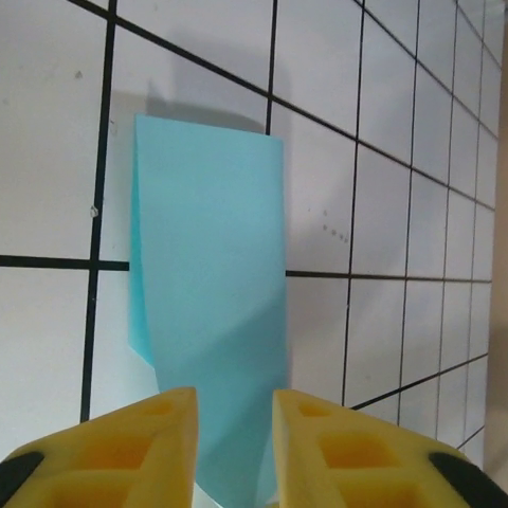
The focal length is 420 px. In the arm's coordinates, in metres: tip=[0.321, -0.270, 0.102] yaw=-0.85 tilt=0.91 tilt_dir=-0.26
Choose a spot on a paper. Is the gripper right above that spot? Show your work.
Paper: pixel (214, 274)
Where the gripper would land: (56, 346)
Error right in the image ≈ 0.075 m
Error up in the image ≈ 0.025 m
Image right, in the arm's axes = (cos(yaw), sin(yaw)) = (cos(-0.85), sin(-0.85)) = (0.660, -0.751)
Image up, in the arm's axes = (-sin(yaw), cos(yaw)) = (0.751, 0.660)
Move = error right × image right + error up × image up = 0.075 × (0.660, -0.751) + 0.025 × (0.751, 0.660) = (0.068, -0.040) m
Goal = tip + move = (0.321, -0.270) + (0.068, -0.040) = (0.389, -0.310) m
Distance to move = √(0.068² + (-0.040)²) = 0.079 m
Lined up (within 0.02 m)? 0.079 ≥ 0.02, so no
